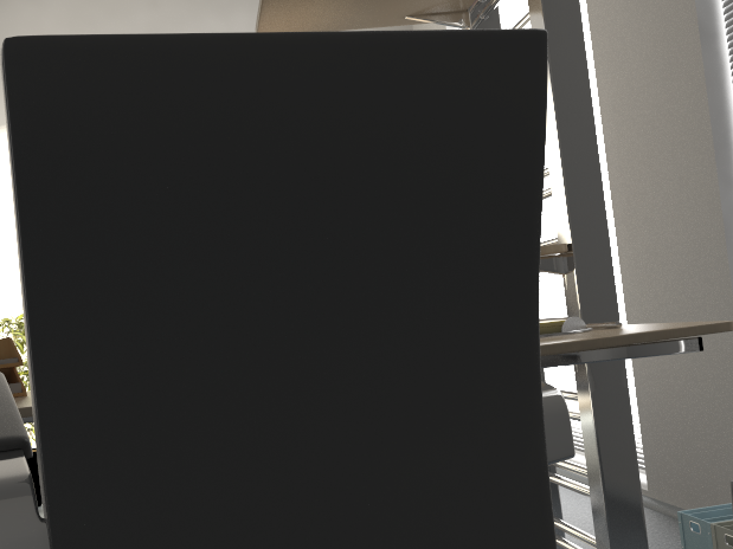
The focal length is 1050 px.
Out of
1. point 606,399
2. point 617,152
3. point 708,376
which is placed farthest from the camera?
point 617,152

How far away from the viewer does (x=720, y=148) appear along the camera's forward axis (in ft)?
10.2

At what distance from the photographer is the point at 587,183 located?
6.26ft

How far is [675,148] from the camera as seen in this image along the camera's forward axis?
11.0 ft

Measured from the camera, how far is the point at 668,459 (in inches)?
143

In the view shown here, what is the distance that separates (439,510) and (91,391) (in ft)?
1.15

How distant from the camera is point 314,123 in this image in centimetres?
91

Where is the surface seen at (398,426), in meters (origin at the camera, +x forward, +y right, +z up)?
(0.99, 0.03, -0.14)

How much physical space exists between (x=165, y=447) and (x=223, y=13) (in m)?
5.95

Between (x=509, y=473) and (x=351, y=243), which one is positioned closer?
(x=351, y=243)

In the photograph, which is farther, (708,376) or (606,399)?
(708,376)

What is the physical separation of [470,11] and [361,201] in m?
1.56

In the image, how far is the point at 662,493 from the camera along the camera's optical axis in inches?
146

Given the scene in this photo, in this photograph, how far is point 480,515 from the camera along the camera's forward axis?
1.02 m

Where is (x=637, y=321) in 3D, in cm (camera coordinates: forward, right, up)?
(377, 97, -17)

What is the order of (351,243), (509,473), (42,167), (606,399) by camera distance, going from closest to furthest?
(42,167) < (351,243) < (509,473) < (606,399)

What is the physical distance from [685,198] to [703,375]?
56 cm

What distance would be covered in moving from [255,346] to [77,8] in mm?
5967

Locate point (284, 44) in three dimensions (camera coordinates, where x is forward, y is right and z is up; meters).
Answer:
(0.88, -0.07, 0.19)

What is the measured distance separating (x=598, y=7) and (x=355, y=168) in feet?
10.2

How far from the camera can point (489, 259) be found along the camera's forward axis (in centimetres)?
101

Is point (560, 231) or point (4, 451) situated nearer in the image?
point (4, 451)

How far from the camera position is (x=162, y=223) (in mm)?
871
